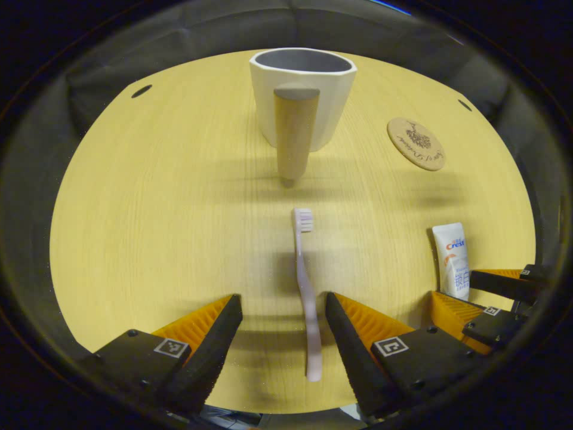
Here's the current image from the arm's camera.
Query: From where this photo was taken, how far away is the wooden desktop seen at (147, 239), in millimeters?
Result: Approximately 158 millimeters.
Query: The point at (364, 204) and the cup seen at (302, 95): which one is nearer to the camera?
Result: The cup seen at (302, 95).
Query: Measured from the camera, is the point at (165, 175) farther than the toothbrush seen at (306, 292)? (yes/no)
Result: Yes.
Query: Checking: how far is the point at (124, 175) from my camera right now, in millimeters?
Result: Approximately 188 millimeters.
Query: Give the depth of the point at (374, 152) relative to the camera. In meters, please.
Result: Approximately 0.197 meters.
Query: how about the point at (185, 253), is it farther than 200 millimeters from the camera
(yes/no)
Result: No.
